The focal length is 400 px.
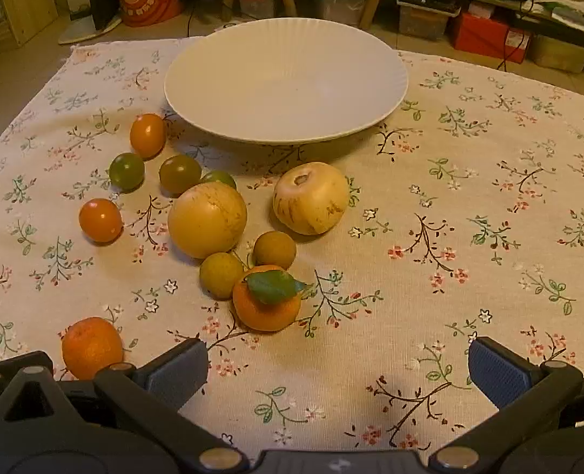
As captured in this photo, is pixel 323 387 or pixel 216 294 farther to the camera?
pixel 216 294

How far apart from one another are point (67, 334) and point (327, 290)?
0.159 m

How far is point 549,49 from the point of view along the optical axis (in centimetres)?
94.7

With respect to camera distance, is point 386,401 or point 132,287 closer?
point 386,401

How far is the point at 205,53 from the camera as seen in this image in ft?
1.171

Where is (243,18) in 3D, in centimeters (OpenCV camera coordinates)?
(-17.1, -69.6, 114.5)

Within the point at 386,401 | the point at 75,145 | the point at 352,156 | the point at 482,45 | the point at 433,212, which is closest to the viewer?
the point at 386,401

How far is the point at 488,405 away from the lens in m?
0.187

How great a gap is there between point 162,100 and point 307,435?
32.3 centimetres

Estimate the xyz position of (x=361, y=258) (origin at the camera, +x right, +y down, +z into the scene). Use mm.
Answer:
(43, 14, 250)

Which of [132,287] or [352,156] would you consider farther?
[352,156]

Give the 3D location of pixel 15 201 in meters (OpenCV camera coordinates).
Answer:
(-0.254, -0.034, 0.302)

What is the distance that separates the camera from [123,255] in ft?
0.868

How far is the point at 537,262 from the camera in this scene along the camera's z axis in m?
0.242

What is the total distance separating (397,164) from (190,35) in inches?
42.15

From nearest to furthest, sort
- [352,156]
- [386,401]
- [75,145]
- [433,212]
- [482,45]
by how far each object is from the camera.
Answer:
[386,401], [433,212], [352,156], [75,145], [482,45]

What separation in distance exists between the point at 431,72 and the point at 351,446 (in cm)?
36.7

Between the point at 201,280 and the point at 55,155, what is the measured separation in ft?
0.708

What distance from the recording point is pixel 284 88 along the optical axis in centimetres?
36.5

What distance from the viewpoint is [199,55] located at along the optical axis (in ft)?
1.156

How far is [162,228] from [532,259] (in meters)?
0.263

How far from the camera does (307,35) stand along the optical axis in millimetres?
379

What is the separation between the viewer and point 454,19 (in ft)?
3.288
